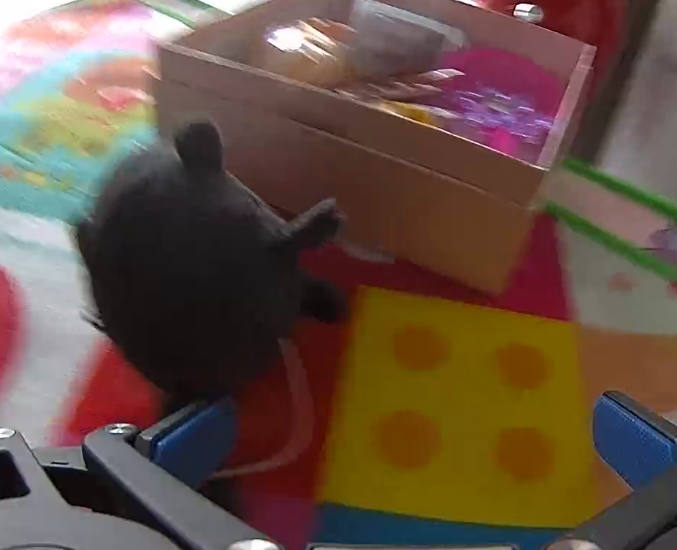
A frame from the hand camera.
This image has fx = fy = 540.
the box located at (363,153) distance from lens (centimeters): 23
estimated depth of the spot at (526,293) (centimeters): 24
Distance (the box located at (363,153), the spot at (313,342)) (centimeters): 8
the spot at (14,104) to the spot at (527,155) dist (centimeters): 35
